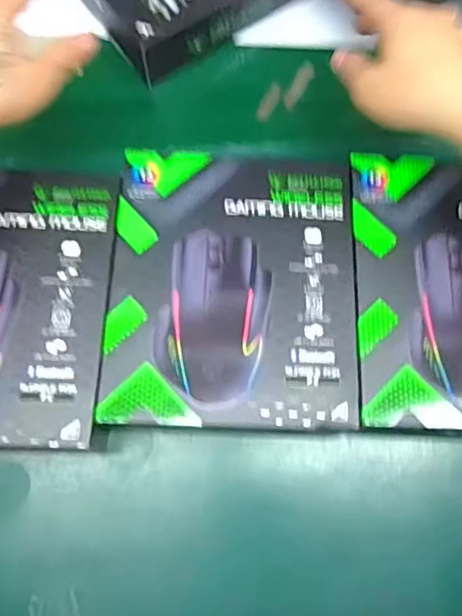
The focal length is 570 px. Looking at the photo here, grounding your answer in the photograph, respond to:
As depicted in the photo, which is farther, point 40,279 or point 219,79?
point 219,79

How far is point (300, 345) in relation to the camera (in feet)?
1.160

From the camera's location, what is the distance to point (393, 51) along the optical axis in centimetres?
32.7

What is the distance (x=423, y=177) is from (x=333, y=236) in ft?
0.260

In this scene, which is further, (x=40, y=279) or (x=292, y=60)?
(x=292, y=60)

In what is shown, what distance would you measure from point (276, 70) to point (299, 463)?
0.317m

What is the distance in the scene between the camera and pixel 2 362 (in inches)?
13.75

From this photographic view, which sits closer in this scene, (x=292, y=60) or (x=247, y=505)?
(x=247, y=505)

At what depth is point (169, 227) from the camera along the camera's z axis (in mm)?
375

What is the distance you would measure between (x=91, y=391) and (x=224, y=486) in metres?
0.112

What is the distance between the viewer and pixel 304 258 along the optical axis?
369 millimetres

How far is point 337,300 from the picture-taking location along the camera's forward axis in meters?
0.364

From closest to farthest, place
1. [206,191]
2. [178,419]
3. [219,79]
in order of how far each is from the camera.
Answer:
[178,419]
[206,191]
[219,79]

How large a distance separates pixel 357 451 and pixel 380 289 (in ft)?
0.366

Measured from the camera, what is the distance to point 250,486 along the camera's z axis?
38.7cm

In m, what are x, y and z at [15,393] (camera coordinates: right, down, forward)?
(-0.128, 0.050, 0.345)

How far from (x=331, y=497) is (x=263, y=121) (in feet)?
0.985

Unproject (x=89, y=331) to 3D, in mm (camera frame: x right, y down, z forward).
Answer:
(-88, 14, 357)

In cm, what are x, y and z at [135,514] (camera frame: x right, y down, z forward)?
(-6.2, 13.3, 38.2)

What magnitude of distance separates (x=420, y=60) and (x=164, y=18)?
0.221m

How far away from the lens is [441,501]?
0.385 m

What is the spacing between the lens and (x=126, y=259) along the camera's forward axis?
1.216 ft

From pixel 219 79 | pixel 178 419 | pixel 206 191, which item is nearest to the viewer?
pixel 178 419
